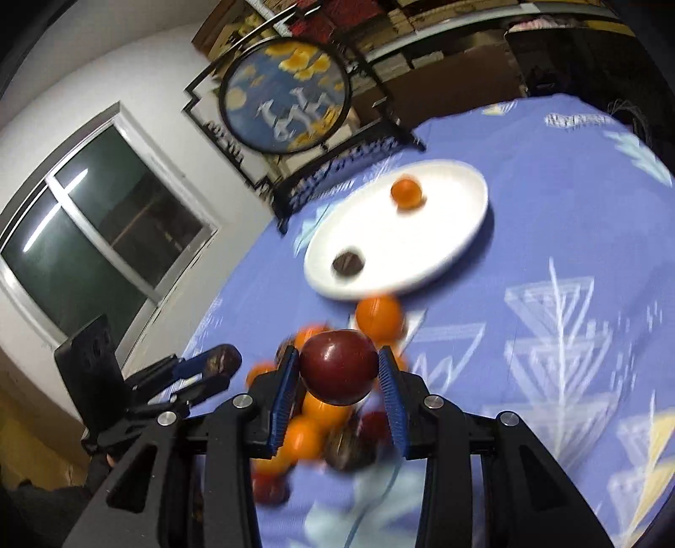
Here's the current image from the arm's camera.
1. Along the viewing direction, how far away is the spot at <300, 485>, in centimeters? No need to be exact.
18 centimeters
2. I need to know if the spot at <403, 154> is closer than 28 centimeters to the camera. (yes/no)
no
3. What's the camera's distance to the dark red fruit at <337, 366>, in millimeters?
110 millimeters
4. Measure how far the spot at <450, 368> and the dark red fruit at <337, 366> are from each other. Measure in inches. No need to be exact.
5 inches
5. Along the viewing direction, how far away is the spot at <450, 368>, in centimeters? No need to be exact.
18 centimeters
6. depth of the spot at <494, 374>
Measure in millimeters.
158 millimeters
